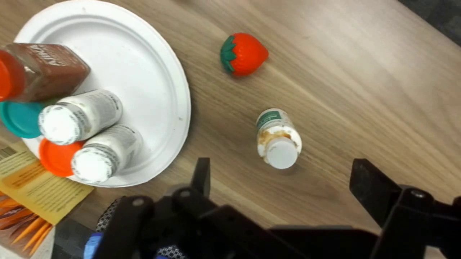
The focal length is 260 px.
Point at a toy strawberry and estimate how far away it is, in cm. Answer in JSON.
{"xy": [248, 54], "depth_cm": 25.9}
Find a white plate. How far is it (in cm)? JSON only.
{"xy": [155, 90], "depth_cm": 31.6}
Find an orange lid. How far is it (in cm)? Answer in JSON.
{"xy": [59, 158], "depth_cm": 29.4}
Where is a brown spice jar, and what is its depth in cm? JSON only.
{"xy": [50, 71], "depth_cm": 25.1}
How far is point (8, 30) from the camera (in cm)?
30.7
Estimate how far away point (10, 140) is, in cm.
35.0
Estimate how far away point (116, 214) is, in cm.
10.0
